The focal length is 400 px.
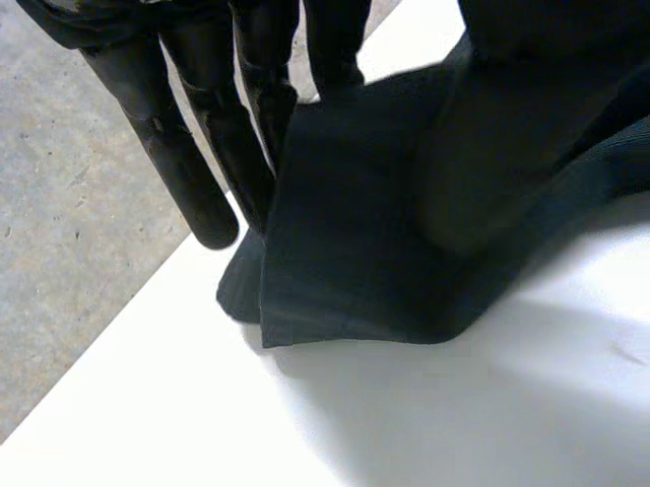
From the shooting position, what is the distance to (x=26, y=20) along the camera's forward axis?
1.455ft

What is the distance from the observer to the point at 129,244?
1.675 ft

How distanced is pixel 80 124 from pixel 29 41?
97 mm

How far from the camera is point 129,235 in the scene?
0.510 metres

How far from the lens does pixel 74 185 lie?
475mm

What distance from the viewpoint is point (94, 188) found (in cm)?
48.7

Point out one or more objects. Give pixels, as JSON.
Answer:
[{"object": "table", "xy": [457, 406]}, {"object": "cloth", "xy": [356, 233]}]

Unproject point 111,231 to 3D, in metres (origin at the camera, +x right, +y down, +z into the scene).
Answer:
(-0.270, -0.019, 0.499)

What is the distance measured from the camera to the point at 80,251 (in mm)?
482

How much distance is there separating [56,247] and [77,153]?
11.5 centimetres

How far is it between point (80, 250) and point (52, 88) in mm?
190

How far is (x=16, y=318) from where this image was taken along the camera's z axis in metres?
0.451

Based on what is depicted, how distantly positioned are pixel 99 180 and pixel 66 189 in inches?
1.44

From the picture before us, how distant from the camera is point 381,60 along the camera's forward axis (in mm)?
544

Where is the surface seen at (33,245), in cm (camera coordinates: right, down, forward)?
(-33.8, -0.2, 45.6)
